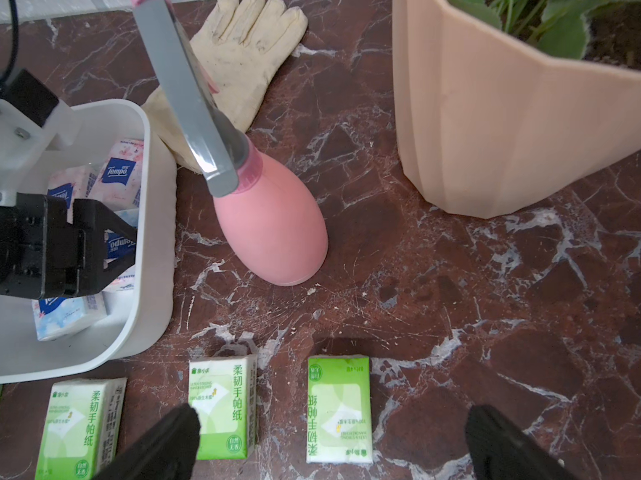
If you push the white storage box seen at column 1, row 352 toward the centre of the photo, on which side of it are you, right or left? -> left
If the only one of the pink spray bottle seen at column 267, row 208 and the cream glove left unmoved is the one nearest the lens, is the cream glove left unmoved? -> no
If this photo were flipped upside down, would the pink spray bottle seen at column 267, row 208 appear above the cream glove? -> yes
